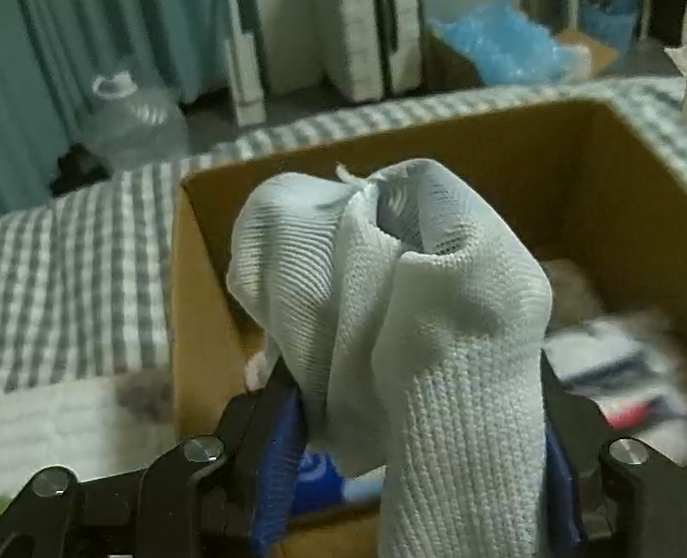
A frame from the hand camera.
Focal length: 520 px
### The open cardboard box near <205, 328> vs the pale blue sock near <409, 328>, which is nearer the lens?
pale blue sock

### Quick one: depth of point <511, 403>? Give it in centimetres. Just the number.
7.7

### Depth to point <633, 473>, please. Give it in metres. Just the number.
0.066

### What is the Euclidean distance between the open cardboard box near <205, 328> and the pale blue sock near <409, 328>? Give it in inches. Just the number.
5.3

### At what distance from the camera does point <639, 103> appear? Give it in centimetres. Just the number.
40.9

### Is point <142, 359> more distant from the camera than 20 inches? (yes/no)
No

